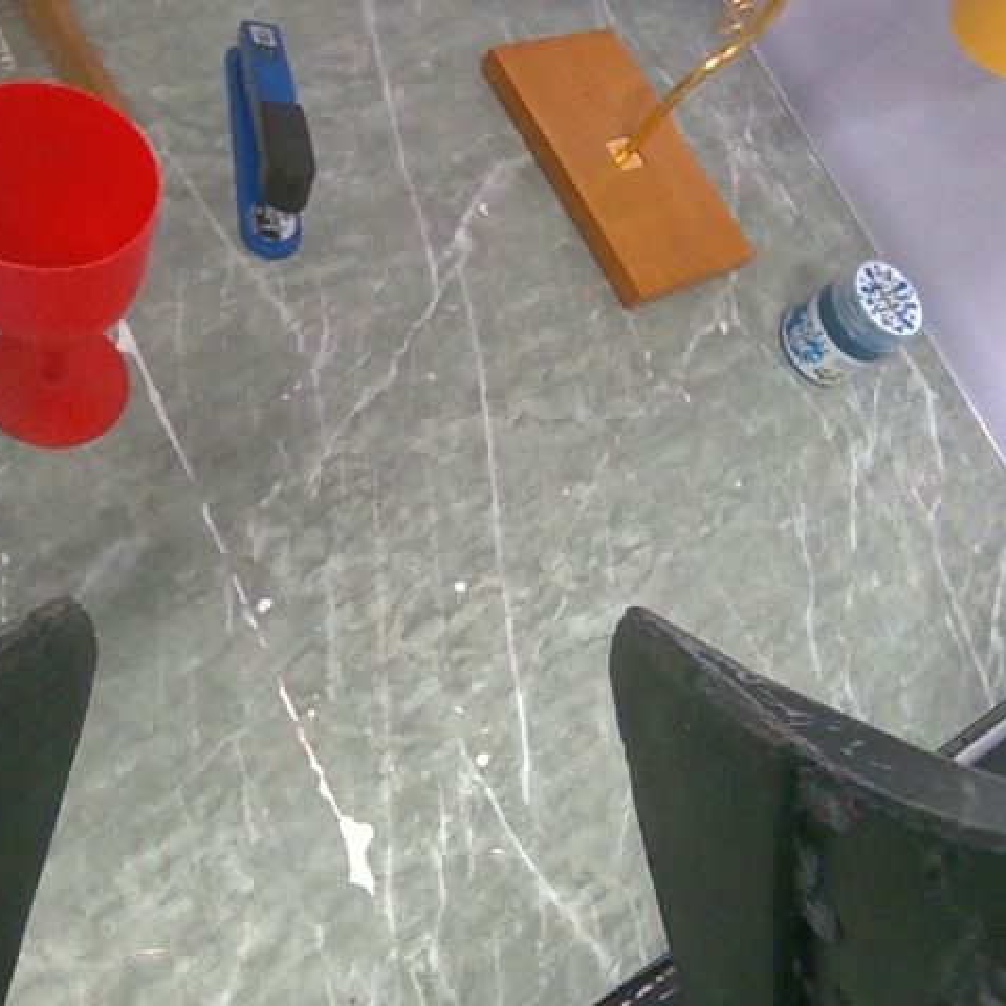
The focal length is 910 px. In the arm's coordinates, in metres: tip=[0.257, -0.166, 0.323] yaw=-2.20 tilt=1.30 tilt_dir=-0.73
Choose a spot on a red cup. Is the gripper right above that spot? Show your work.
Red cup: pixel (38, 166)
Spot straight below the gripper: (148, 784)
Error right in the picture ≈ -0.081 m
Error up in the picture ≈ 0.225 m
Picture right, in the arm's axes = (cos(yaw), sin(yaw)) = (cos(-2.20), sin(-2.20)) = (-0.589, -0.808)
Picture up, in the arm's axes = (-sin(yaw), cos(yaw)) = (0.808, -0.589)
Move = error right · picture right + error up · picture up = -0.081 · (-0.589, -0.808) + 0.225 · (0.808, -0.589) = (0.230, -0.067) m
Goal = tip + move = (0.257, -0.166) + (0.230, -0.067) = (0.487, -0.233) m
Length of the move = √(0.230² + (-0.067)²) = 0.240 m
Lined up (within 0.02 m)? 0.240 ≥ 0.02, so no
